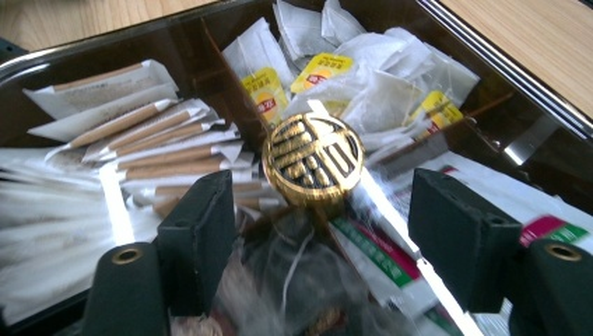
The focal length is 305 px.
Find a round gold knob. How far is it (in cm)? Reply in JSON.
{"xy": [312, 160], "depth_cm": 9.6}
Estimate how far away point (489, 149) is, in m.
0.18
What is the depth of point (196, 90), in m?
0.20
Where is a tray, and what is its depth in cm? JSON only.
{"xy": [488, 63], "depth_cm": 16.3}
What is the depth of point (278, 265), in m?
0.11
